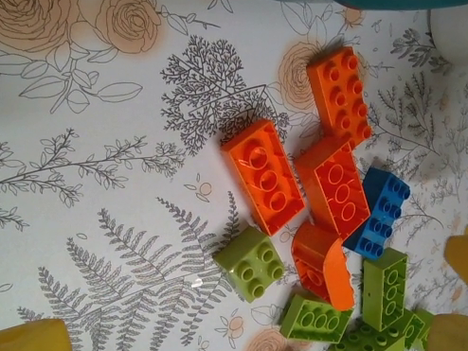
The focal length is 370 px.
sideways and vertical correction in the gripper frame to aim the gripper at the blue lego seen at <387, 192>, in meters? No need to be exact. 0.10 m to the right / 0.04 m down
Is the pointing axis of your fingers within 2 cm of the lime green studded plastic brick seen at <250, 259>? No
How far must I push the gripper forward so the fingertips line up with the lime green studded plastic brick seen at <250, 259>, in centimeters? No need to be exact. 11 cm
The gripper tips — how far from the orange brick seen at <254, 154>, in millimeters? 130 mm
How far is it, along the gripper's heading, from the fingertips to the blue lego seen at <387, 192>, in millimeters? 177 mm
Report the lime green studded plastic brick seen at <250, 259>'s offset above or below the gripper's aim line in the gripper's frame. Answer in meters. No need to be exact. 0.05 m down
